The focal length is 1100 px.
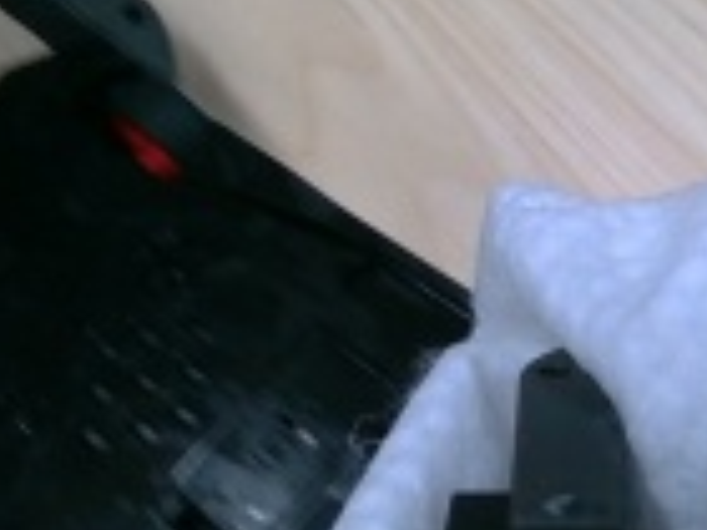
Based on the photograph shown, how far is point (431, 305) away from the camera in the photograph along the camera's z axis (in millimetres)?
151

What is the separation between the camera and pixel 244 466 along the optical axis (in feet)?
0.47

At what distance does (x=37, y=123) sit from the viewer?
0.17 meters

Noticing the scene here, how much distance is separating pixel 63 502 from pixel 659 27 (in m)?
0.14

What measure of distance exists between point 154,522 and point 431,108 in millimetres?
95

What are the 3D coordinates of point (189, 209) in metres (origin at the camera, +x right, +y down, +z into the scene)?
(-0.023, -0.008, 0.167)

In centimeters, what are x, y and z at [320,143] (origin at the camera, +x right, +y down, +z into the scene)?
(-0.5, -2.1, 20.4)

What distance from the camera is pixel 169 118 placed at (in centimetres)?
17.4

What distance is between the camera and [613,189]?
18.7cm

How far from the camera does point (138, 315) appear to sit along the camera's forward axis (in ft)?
0.52

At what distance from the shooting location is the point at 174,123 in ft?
0.57

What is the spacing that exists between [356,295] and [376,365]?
0.01 meters

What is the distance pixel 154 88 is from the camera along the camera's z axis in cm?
17.6

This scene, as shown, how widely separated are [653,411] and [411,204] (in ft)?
0.37

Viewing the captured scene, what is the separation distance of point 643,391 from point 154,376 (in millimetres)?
84

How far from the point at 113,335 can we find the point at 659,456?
9.3 centimetres

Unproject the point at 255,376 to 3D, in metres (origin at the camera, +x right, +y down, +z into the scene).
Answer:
(-0.012, 0.015, 0.150)

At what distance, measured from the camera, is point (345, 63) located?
215 mm
